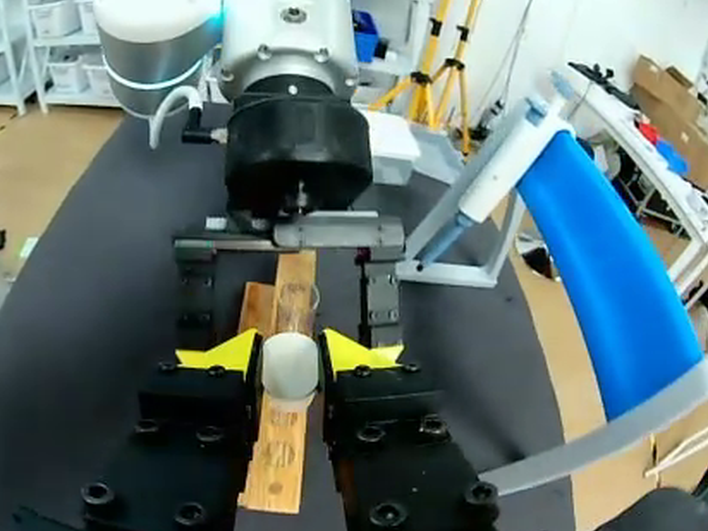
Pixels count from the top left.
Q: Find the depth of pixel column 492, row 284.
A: 0.495 meters
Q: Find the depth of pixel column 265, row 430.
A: 0.240 meters
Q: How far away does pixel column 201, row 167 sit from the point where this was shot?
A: 0.520 meters
